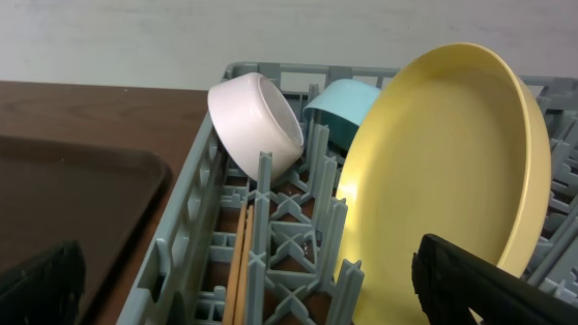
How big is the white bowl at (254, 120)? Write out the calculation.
Actual size ≈ 10.2 cm
Edge pixels: (230, 80), (283, 171)
Size in the image = √((283 − 230)² + (171 − 80)²) = 105 px
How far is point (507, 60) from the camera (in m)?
0.560
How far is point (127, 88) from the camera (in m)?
0.633
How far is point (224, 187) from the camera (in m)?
0.360
